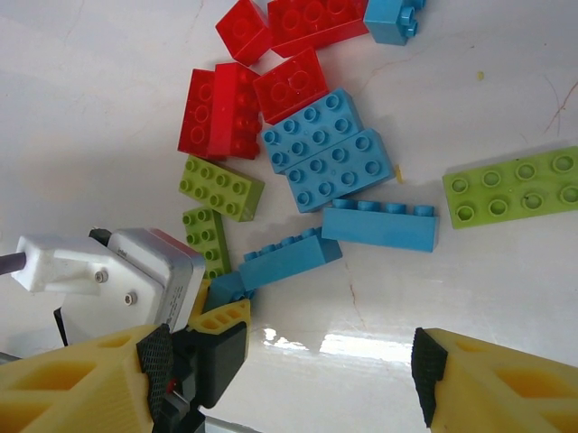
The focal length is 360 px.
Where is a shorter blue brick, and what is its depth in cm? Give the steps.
Pixel: (352, 221)
Edges: (323, 221), (437, 229)
Span in the image = sqrt((437 - 323)**2 + (229 - 221)**2) = 114 px
Physical span ~ 6.3 cm
Distance = focal length * physical span / span in the image = 360 * 6.3 / 114 = 19.9 cm
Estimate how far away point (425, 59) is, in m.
0.21
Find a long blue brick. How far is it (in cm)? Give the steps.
Pixel: (326, 122)
Edges: (268, 154), (354, 107)
Span in the image = sqrt((354 - 268)**2 + (154 - 107)**2) = 98 px
Physical span ~ 6.4 cm
Distance = focal length * physical span / span in the image = 360 * 6.4 / 98 = 23.5 cm
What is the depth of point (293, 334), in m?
0.26
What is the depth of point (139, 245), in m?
0.15
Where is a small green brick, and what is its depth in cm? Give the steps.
Pixel: (536, 185)
Edges: (509, 160), (522, 217)
Span in the image = sqrt((522 - 509)**2 + (217 - 160)**2) = 58 px
Physical span ~ 3.1 cm
Distance = focal length * physical span / span in the image = 360 * 3.1 / 58 = 19.2 cm
